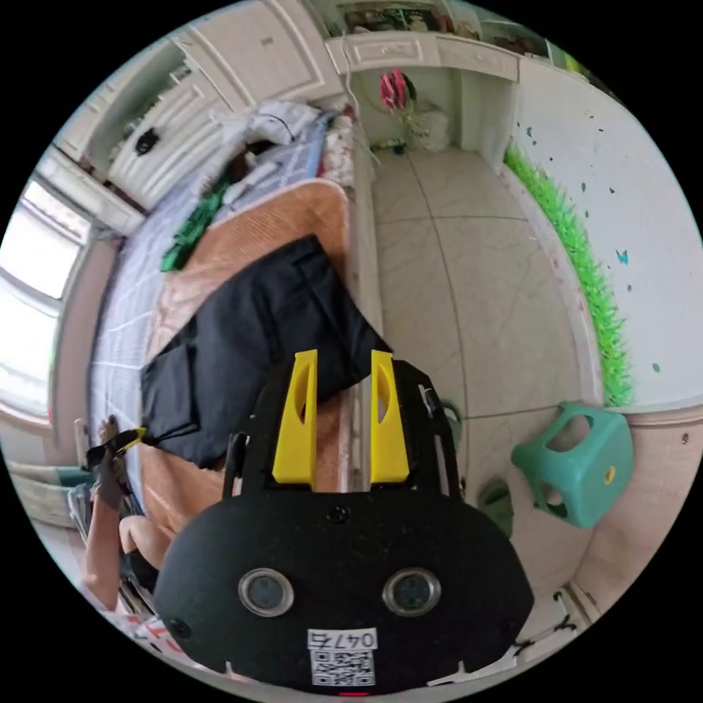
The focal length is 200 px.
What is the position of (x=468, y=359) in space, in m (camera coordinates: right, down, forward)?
(0.632, 0.001, 1.025)

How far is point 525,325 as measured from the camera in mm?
963

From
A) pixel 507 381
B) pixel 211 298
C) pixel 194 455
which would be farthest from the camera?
pixel 507 381

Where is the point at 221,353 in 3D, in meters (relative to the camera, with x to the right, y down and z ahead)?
(-0.333, -0.016, 0.452)

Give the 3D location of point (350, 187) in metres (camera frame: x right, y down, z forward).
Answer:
(-0.011, -0.554, 0.519)

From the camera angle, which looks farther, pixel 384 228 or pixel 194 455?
pixel 384 228

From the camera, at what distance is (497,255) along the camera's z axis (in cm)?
107.9

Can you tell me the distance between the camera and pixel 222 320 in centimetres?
47.2

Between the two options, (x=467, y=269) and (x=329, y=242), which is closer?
(x=329, y=242)

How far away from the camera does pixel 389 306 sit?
117.8cm

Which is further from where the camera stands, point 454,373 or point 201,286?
point 454,373

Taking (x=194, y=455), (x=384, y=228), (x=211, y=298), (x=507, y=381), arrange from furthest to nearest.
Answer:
(x=384, y=228) → (x=507, y=381) → (x=211, y=298) → (x=194, y=455)

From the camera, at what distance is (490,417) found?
0.944 meters

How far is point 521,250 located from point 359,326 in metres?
1.542

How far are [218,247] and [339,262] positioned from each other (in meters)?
0.543

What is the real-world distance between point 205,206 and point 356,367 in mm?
1135

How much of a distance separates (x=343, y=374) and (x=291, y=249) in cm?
34.3

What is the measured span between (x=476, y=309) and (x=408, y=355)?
1.644ft

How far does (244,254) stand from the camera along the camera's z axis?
1.804ft

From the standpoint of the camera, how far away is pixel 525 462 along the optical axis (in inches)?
28.80

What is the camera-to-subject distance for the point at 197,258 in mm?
644

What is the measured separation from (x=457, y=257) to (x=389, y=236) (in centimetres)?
48.6

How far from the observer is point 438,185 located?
130.3 centimetres
